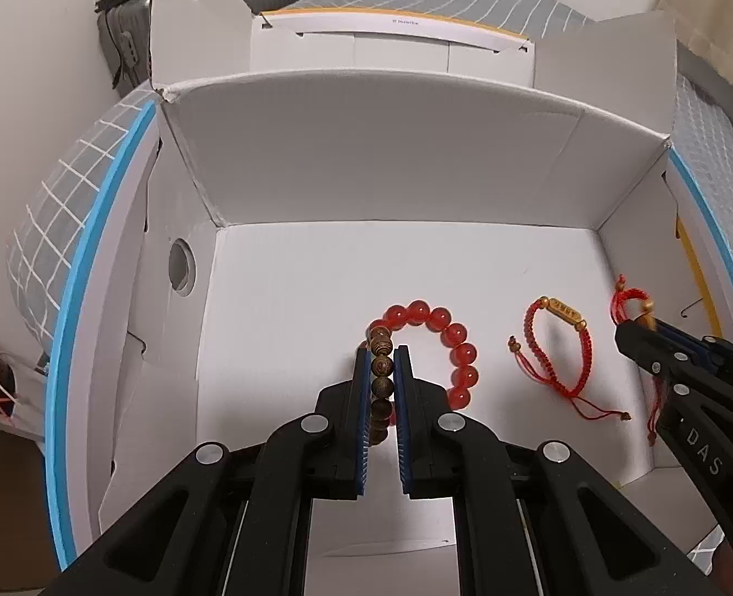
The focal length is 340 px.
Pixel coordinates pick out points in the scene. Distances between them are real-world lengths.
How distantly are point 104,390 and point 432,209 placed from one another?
0.224m

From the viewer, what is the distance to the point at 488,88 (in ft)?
0.458

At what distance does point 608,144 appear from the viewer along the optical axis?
16.4 cm

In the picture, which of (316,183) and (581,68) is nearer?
(316,183)

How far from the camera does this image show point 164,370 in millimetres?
151

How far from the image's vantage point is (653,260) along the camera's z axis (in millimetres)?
187

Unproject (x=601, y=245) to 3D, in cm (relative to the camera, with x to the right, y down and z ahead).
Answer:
(21.1, -4.5, 24.9)

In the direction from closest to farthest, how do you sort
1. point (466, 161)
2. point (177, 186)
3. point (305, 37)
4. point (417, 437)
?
point (417, 437)
point (177, 186)
point (466, 161)
point (305, 37)

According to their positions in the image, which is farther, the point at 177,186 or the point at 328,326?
the point at 328,326

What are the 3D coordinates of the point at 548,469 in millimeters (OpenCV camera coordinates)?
(37, 36, 56)

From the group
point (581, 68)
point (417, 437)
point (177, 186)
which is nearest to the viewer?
point (417, 437)

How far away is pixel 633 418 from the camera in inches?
7.34

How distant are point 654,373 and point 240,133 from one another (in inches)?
9.50

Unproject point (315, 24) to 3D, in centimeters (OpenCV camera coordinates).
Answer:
(-6.0, -29.9, 28.0)

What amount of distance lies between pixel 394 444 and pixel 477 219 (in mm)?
171

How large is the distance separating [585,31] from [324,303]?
14.55 inches

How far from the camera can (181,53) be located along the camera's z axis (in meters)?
0.139

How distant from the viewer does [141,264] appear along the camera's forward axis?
13.2 cm

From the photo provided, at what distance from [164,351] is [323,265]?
116 mm

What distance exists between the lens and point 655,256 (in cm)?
18.5

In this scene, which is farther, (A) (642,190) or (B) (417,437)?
(A) (642,190)

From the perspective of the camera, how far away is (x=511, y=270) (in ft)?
0.759

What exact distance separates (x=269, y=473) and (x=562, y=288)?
0.798ft
